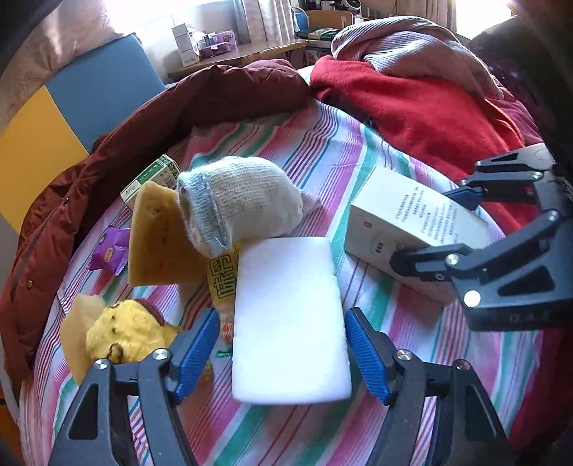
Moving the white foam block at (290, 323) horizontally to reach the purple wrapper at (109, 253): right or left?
left
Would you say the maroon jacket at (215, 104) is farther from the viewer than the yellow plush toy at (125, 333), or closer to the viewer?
farther
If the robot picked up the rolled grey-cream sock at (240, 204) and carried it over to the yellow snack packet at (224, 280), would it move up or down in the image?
down
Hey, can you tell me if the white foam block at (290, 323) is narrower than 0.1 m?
yep
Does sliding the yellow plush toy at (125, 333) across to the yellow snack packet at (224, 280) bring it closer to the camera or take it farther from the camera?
farther
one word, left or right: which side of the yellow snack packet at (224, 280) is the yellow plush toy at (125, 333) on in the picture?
left
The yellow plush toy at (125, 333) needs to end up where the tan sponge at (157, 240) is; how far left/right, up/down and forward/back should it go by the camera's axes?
right by 0.002 m, up by 0.049 m, forward by 0.038 m
